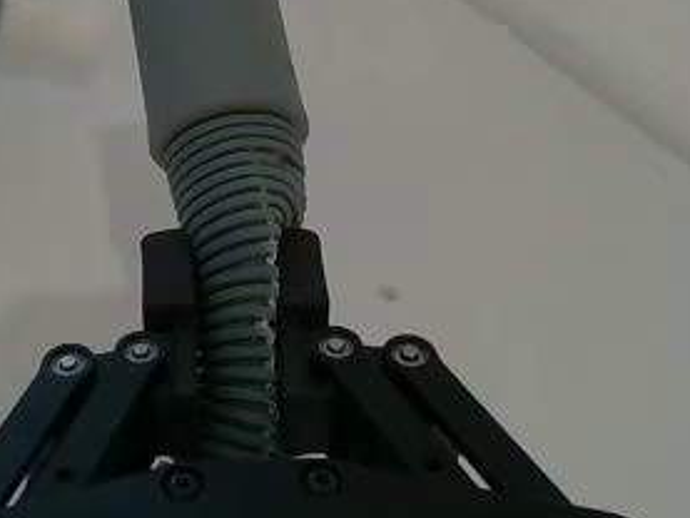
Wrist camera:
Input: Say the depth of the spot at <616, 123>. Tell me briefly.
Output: Roughly 495 mm from the viewpoint.
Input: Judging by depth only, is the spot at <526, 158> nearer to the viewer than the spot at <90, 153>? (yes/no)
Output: No
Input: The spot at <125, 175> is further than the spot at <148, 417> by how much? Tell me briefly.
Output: 171 mm farther.
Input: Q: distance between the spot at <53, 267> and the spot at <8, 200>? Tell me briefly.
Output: Somewhere around 28 mm.
